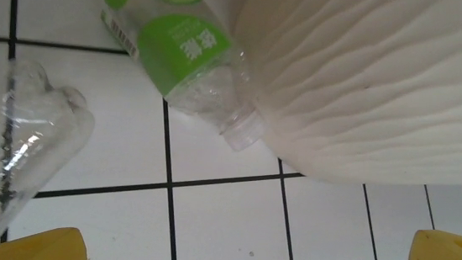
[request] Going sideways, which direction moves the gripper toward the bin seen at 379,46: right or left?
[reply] right
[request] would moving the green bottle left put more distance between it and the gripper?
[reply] yes
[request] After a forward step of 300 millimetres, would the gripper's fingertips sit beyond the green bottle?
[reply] yes
